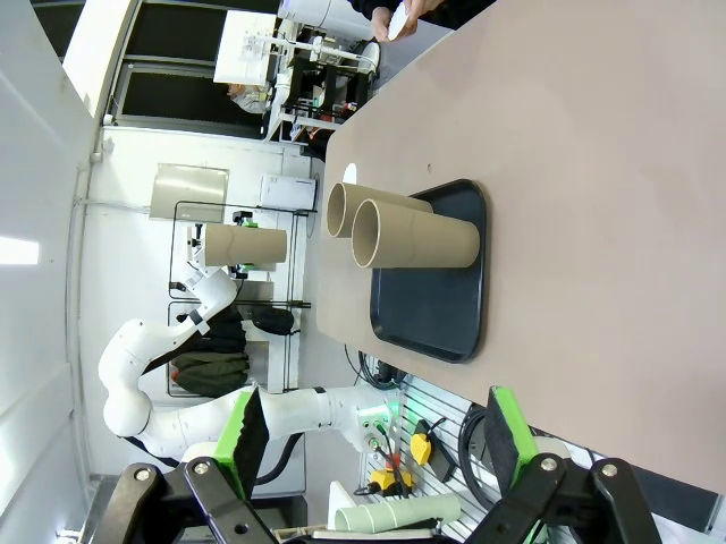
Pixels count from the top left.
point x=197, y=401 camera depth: 4.1 m
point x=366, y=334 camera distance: 0.9 m
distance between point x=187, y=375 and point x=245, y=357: 0.6 m
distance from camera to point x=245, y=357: 4.1 m
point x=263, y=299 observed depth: 4.4 m
